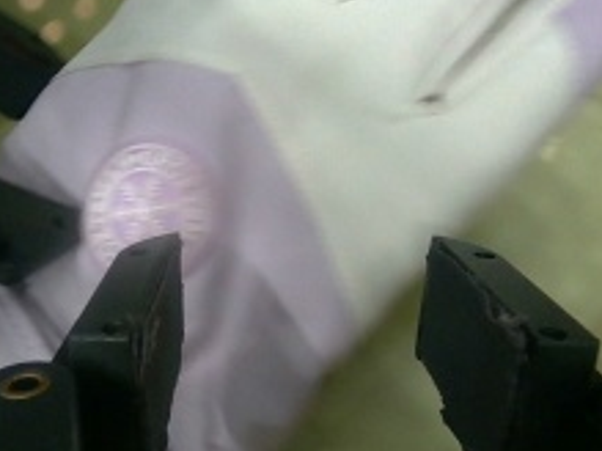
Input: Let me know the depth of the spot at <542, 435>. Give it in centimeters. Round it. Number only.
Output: 7
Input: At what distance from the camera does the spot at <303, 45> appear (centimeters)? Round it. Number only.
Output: 11
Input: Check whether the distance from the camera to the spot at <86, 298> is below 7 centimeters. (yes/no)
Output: No.
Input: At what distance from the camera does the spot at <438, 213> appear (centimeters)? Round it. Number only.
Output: 10
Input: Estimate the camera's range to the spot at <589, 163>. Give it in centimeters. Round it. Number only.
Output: 20
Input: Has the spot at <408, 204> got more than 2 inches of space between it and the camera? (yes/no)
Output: Yes.
